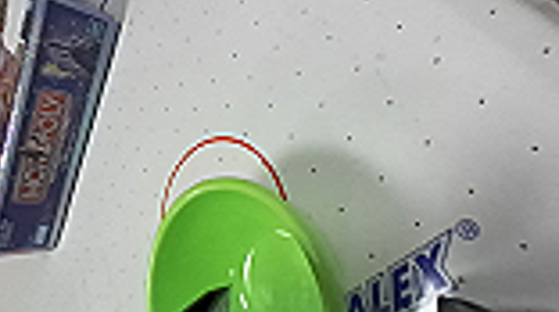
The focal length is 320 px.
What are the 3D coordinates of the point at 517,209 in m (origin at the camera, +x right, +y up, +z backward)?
(0.086, -0.019, -0.116)

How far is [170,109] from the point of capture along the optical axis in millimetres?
256

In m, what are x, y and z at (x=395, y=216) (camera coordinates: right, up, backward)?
(0.051, -0.027, -0.142)

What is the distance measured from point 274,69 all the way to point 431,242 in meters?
0.125

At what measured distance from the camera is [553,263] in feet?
0.356

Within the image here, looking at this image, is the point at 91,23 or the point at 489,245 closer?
the point at 489,245

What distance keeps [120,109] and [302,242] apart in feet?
0.823

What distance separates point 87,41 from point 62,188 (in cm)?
15.5

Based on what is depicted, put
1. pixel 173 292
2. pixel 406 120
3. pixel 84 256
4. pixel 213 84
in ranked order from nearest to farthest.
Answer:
1. pixel 406 120
2. pixel 173 292
3. pixel 213 84
4. pixel 84 256

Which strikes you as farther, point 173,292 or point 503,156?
point 173,292

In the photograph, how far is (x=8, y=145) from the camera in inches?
11.68

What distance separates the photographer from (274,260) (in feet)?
0.562

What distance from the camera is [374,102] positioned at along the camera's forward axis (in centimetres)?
15.3

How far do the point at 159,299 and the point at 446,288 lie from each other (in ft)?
0.447

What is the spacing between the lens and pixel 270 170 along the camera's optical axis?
0.615 ft

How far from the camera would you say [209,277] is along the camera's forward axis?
6.91 inches

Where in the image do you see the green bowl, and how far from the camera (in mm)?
[238, 263], 178 mm

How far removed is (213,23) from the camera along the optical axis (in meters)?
0.232
